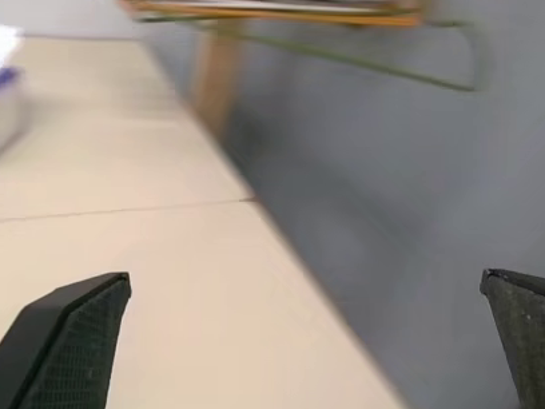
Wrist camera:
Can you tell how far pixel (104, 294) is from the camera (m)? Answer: 0.09 m
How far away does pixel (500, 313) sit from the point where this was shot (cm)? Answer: 10 cm
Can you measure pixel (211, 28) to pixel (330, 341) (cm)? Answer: 36 cm
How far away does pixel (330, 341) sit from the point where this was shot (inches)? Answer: 14 in
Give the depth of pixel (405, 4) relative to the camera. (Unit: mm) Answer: 539 mm
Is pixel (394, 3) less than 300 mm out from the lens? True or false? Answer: false
